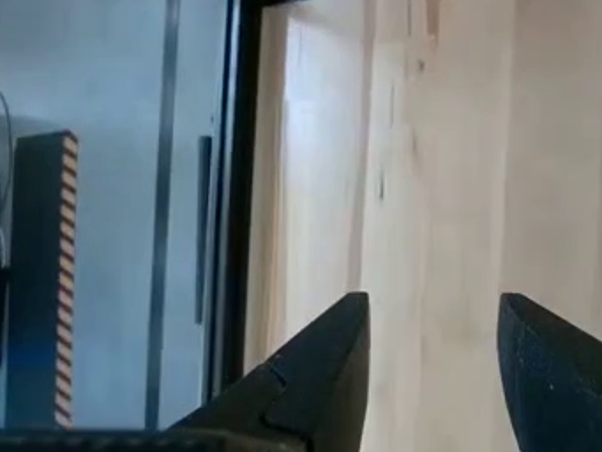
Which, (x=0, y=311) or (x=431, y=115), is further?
(x=0, y=311)

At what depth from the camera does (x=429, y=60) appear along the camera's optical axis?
310mm

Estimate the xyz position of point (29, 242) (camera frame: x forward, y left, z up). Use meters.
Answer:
(2.468, 1.071, -0.066)

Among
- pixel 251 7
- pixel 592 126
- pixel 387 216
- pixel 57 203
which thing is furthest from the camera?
pixel 57 203

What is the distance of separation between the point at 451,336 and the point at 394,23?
0.594 feet

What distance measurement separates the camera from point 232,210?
395mm

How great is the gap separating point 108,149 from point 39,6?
2.666 feet

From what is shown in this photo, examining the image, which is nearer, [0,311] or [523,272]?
[523,272]

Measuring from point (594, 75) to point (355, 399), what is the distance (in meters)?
0.23

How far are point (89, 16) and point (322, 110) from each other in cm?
212.5

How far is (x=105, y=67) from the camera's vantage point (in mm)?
2134

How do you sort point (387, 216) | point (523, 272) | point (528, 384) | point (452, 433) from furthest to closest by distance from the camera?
point (387, 216) → point (452, 433) → point (523, 272) → point (528, 384)

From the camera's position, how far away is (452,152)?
11.79 inches

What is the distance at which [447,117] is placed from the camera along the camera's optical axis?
0.992 ft

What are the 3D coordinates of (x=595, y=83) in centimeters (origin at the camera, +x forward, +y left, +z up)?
(24.9, -13.8, 6.7)

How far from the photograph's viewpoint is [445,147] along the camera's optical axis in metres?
0.30

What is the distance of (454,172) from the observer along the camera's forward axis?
0.981 ft

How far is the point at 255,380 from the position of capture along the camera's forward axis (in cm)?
7.2

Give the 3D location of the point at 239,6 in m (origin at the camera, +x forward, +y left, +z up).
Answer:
(0.393, 0.040, 0.148)

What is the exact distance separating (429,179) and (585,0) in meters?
0.12

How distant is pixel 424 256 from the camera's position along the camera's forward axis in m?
0.31

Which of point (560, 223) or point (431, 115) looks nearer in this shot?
point (560, 223)

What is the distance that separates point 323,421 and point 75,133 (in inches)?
92.88
